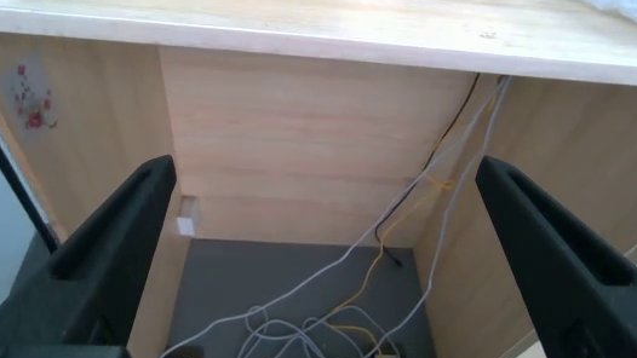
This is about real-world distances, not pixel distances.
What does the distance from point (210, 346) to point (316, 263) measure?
37.7cm

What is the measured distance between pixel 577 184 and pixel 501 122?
232 millimetres

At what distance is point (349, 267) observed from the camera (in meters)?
1.195

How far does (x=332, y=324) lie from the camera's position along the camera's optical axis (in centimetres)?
108.6

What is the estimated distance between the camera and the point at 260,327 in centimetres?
105.2

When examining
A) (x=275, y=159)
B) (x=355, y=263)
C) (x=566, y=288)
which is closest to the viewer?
(x=566, y=288)

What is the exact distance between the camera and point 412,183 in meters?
1.073

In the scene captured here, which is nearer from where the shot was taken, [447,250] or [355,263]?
[447,250]

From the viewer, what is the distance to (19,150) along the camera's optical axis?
1.243 ft

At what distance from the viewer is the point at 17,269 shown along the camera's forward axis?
103.1 centimetres

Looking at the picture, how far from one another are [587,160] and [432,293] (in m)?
0.617

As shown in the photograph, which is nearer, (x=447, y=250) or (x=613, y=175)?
(x=613, y=175)

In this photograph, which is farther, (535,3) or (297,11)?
(535,3)

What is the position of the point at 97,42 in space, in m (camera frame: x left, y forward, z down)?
(0.298, 0.517, -0.183)

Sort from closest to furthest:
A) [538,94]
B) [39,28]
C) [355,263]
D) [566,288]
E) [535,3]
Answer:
[566,288] → [39,28] → [535,3] → [538,94] → [355,263]

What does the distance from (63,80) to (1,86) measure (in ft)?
0.327

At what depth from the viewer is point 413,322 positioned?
3.709 ft

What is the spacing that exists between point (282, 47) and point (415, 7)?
141 mm

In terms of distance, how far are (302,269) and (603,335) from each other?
1.122 m

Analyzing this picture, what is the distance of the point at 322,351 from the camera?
1042 mm

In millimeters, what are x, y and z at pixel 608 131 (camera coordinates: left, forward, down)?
(-424, 603, -70)

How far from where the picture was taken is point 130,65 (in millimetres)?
633

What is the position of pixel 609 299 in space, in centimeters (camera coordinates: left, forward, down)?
(-5.8, 8.1, 2.4)
